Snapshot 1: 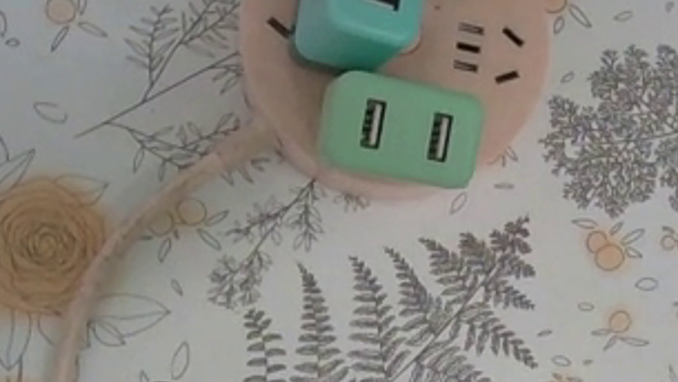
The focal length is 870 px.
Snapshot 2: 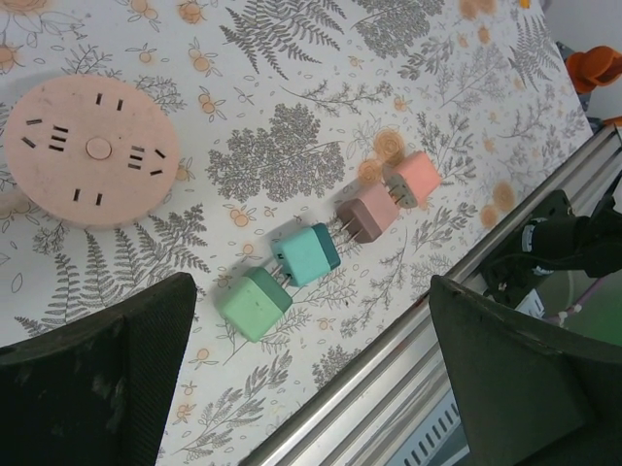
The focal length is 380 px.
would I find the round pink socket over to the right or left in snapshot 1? right
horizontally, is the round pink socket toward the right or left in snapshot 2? left
